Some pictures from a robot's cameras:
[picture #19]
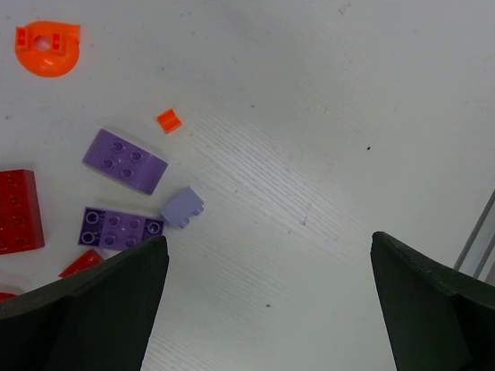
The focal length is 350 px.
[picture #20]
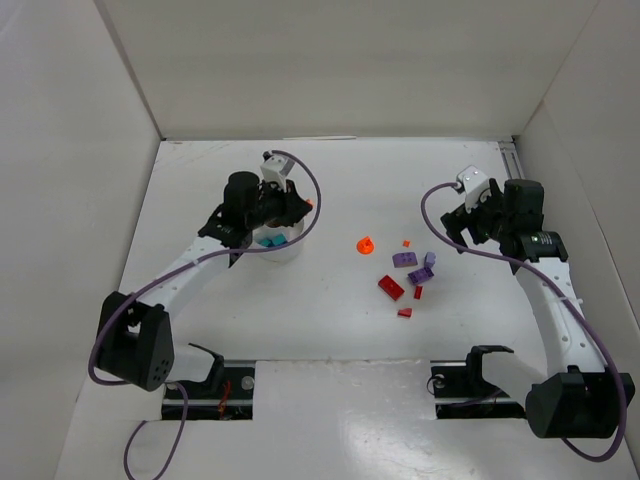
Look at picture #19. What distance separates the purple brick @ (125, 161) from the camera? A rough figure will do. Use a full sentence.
Seen from the camera, the purple brick @ (125, 161) lies at a depth of 11 in.

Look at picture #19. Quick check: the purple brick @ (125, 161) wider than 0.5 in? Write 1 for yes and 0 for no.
1

